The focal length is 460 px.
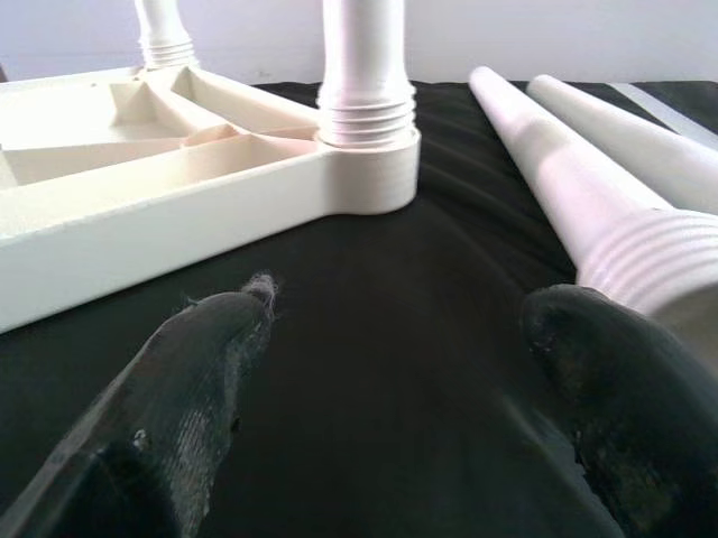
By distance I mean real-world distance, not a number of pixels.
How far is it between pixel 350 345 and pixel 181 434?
11.2 cm

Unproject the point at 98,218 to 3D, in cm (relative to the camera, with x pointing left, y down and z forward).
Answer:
(10.2, -1.7, 17.7)

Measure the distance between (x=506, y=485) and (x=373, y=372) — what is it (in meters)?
0.055

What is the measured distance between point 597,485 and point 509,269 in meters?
0.146

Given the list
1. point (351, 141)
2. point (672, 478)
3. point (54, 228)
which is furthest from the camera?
point (351, 141)

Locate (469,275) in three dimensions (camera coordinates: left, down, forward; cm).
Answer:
(-5.1, 0.6, 21.0)

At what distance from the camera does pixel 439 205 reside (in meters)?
0.265

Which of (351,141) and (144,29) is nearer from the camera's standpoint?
(351,141)

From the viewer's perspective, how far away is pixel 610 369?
0.233ft

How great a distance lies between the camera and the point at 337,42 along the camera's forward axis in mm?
213

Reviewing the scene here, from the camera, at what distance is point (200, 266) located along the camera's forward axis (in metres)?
0.218

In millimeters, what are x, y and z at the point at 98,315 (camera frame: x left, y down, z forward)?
(110, 22, 190)

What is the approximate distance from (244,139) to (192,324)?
0.662 feet

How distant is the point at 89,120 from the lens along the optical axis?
1.244 feet

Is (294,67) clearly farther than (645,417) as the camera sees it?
Yes

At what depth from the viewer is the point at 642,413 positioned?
2.55 inches

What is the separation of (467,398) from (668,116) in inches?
17.40

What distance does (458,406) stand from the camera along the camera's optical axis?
14.8 centimetres

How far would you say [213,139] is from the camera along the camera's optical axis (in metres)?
0.259

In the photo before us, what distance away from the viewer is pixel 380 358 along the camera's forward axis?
16.5 cm

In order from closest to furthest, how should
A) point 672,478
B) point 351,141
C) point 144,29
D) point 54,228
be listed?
point 672,478 → point 54,228 → point 351,141 → point 144,29

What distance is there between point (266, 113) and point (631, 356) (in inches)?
11.79
